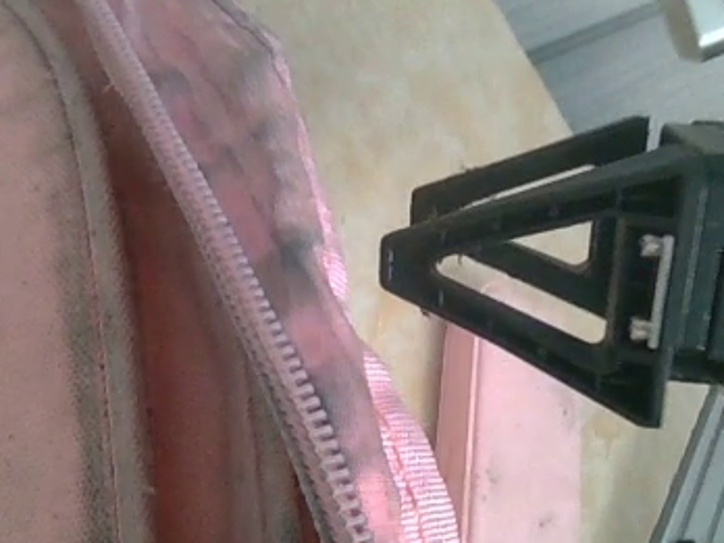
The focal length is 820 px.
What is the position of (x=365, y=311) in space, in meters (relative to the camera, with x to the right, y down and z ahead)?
(0.001, 0.020, 0.408)

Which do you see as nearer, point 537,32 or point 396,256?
point 396,256

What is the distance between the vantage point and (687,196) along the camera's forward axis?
0.161 metres

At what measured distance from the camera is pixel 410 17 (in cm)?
51.3

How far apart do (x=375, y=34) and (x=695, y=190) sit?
1.149 ft

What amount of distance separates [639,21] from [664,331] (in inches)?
19.51

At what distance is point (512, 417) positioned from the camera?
41.7 cm

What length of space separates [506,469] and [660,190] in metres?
0.261

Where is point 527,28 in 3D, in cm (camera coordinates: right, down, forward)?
(12.1, -17.8, 61.4)

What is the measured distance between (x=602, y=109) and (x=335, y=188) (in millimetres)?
290

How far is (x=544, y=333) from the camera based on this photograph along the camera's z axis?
18.7cm

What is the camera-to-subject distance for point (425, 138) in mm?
487

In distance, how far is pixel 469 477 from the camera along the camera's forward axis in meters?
0.383

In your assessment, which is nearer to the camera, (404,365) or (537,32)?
(404,365)

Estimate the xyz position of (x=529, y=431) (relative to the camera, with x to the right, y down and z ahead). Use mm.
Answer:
(87, 84, 423)

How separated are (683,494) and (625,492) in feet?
0.222

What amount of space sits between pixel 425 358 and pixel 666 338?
26.6 centimetres

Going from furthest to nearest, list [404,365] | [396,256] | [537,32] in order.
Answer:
1. [537,32]
2. [404,365]
3. [396,256]

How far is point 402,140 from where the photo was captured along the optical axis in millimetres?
472

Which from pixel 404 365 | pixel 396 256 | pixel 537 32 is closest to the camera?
pixel 396 256

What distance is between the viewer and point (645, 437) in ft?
1.833

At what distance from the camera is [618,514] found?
0.506m
